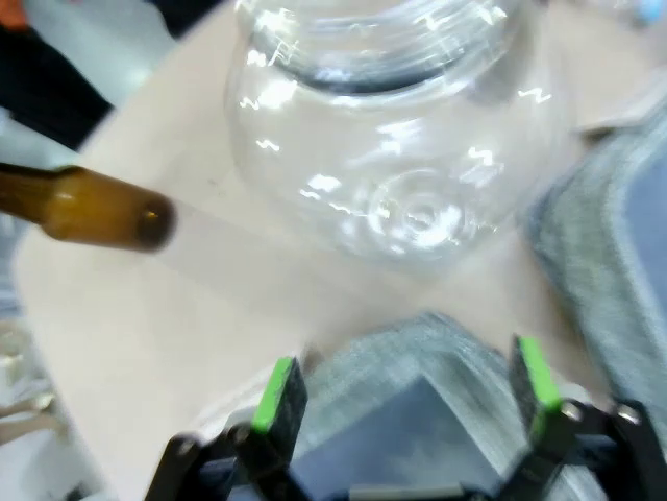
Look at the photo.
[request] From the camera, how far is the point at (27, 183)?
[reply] 0.172 metres.
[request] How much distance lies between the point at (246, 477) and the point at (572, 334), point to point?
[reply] 0.235 metres.
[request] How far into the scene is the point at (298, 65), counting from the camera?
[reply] 0.289 metres.
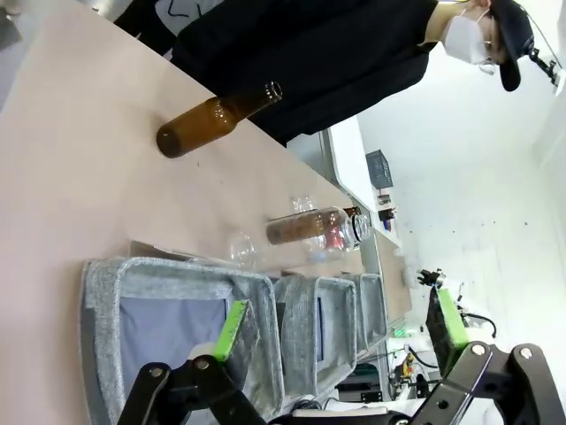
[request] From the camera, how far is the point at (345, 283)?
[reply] 0.719 metres.
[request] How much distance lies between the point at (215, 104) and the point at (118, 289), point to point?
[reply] 0.254 metres.
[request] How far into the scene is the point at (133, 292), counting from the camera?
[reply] 0.341 metres.
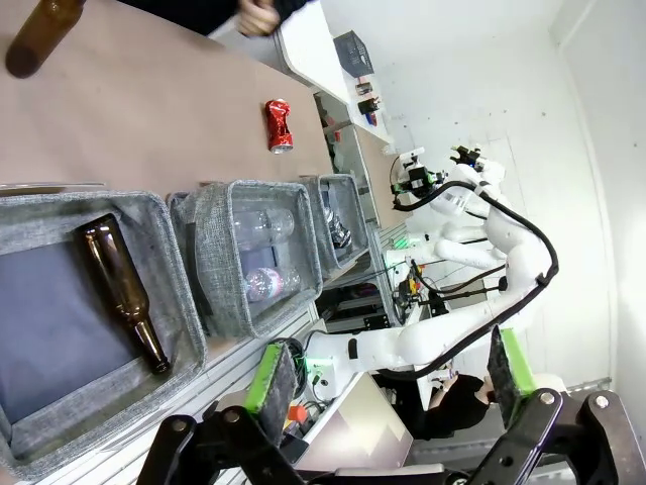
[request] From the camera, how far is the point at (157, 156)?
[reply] 0.493 metres.
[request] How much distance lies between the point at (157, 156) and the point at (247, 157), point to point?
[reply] 0.242 metres.
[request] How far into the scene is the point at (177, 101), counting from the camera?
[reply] 0.543 metres.
